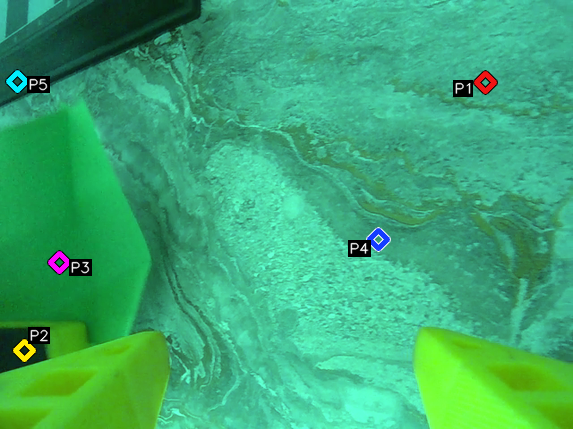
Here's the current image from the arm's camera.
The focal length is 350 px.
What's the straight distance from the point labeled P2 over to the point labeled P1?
~0.222 metres

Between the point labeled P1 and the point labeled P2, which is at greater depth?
the point labeled P2

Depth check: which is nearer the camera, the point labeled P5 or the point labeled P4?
the point labeled P4

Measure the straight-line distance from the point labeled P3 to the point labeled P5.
~0.240 metres

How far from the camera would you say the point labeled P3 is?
~0.188 metres

